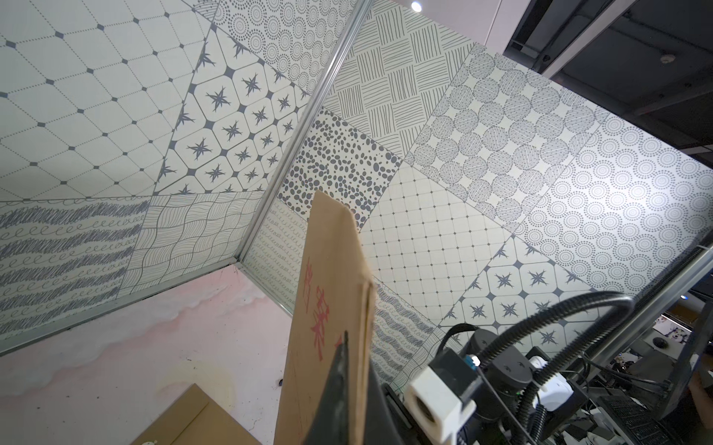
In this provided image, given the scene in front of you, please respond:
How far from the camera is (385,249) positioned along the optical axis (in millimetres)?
798

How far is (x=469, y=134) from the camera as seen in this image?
0.682m

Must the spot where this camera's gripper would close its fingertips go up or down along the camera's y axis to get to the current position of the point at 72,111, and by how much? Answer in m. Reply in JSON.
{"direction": "up", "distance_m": 0.189}

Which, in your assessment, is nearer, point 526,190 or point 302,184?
point 526,190

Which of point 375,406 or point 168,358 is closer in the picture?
point 375,406

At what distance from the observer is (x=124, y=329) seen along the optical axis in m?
0.538

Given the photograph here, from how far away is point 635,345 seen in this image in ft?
1.998

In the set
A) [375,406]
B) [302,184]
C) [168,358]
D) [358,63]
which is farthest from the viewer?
[302,184]

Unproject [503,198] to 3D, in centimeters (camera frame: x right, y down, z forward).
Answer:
(41.0, -4.6, 67.4)

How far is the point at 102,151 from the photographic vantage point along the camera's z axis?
1.327 ft

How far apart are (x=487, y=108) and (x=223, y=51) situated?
24.97 inches

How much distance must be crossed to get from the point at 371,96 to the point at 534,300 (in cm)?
71.8

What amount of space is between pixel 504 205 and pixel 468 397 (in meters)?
0.616

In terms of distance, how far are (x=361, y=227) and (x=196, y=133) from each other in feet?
1.641

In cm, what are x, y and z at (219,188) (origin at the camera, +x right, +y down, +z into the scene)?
(-35.9, -7.2, 68.2)

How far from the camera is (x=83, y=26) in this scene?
1.033 ft

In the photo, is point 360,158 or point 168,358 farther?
point 360,158

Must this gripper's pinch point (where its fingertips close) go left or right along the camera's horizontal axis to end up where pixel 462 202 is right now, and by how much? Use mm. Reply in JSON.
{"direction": "right", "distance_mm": 312}

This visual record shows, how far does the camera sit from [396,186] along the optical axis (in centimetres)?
76.3

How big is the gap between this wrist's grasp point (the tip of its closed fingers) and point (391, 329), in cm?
79.1

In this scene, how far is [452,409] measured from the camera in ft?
0.551

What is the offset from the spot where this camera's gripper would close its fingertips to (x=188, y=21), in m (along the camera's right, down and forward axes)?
(-0.266, -0.348, 0.311)

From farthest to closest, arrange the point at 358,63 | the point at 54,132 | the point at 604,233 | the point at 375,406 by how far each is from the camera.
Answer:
the point at 358,63 → the point at 604,233 → the point at 54,132 → the point at 375,406

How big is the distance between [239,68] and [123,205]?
0.345 m

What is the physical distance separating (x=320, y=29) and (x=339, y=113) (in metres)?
0.212

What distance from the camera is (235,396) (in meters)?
0.552

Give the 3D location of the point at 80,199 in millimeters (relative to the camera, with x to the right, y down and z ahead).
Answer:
(-450, -27, 415)
